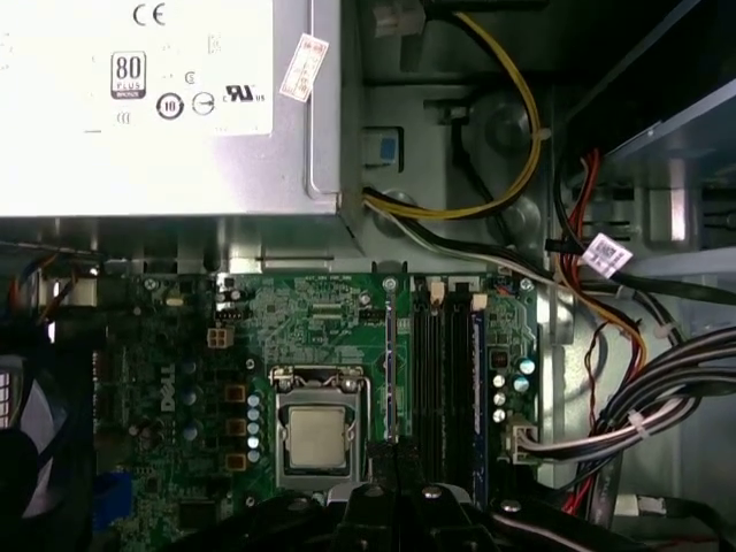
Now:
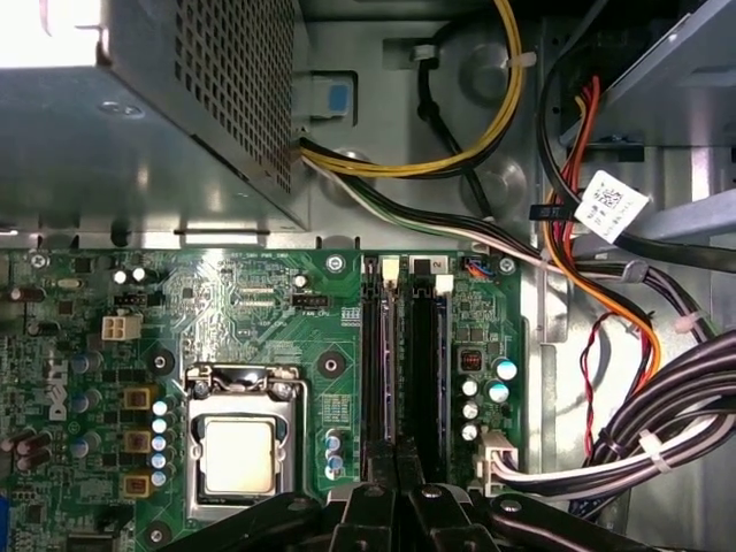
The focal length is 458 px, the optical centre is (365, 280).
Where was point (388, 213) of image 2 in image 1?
[431, 243]
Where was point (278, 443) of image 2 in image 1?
[348, 426]
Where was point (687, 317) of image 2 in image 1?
[664, 327]
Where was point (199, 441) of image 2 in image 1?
[285, 425]
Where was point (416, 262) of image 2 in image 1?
[457, 285]
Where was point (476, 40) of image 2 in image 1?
[498, 100]
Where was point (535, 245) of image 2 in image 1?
[547, 268]
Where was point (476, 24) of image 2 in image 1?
[498, 88]
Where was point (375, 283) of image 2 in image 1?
[424, 300]
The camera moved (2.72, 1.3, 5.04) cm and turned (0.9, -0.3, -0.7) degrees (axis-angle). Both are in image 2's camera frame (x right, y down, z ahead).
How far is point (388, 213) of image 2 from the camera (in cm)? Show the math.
Match in image 1: (431, 243)
Lens distortion: small
With the camera's turn undone = (431, 243) rotated by (-0.9, 0.3, 0.7) degrees = (434, 251)
Shift in x = 434 - 388 = 46 px
Pixels from centre = 434 - 365 = 69 px
Depth = (focal length × move right - pixels from centre × move ahead) / shift = (458 × 2.72 - 69 × 5.04) / 46 = (1245.76 - 347.76) / 46 = 898 / 46 = 19.5 cm
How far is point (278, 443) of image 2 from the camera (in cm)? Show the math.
Match in image 1: (348, 426)
Lens distortion: small
With the camera's turn undone = (348, 426) rotated by (-0.9, 0.3, 0.7) degrees = (348, 434)
Shift in x = 348 - 278 = 70 px
Pixels from centre = 348 - 365 = -17 px
Depth = (focal length × move right - pixels from centre × move ahead) / shift = (458 × 2.72 - (-17) × 5.04) / 70 = (1245.76 - (-85.68)) / 70 = 1331.44 / 70 = 19.0 cm
